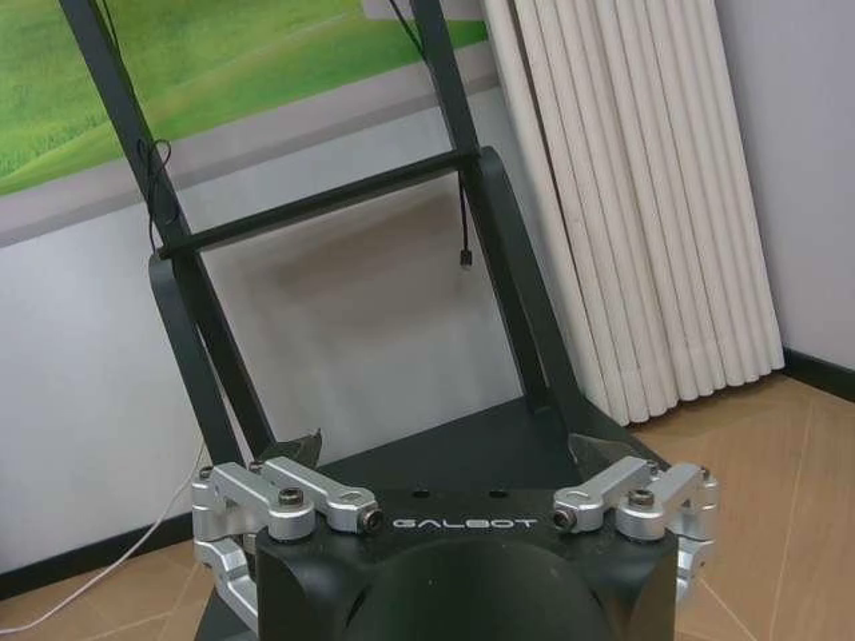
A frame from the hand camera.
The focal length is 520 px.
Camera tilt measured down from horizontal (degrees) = 14
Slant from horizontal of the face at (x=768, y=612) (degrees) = 0
